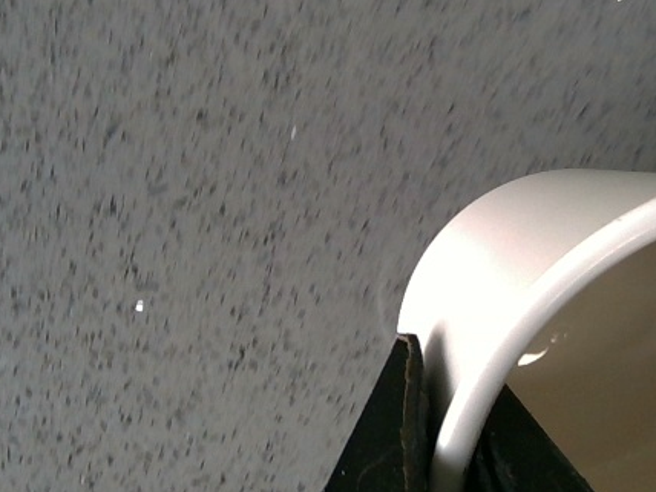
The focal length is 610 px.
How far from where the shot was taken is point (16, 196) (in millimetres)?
200

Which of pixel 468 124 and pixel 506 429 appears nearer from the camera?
pixel 506 429

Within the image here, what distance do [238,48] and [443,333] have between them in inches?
5.35

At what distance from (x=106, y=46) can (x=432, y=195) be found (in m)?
0.115

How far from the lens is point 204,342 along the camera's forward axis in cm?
19.9

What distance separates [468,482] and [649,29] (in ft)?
0.601

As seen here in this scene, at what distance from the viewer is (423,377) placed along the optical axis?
8.8cm

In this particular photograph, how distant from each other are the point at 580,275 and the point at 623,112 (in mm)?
155

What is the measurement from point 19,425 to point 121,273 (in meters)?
0.058

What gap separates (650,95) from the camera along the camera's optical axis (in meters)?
0.196

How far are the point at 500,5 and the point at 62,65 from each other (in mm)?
143

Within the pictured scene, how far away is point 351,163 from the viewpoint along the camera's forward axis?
197 mm

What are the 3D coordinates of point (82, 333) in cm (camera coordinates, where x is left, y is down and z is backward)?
(7.7, 2.7, -19.9)

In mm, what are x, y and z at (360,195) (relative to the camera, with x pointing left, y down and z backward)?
(-11, -16, -197)

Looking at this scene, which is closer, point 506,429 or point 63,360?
point 506,429

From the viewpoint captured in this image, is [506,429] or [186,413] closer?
[506,429]

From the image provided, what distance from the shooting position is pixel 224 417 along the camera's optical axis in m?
0.199

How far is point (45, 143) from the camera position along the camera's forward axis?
19.9 cm

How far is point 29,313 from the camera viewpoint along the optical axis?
7.87 inches

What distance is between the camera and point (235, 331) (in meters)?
0.198

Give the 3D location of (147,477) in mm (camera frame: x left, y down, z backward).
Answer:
(57, 73, -200)
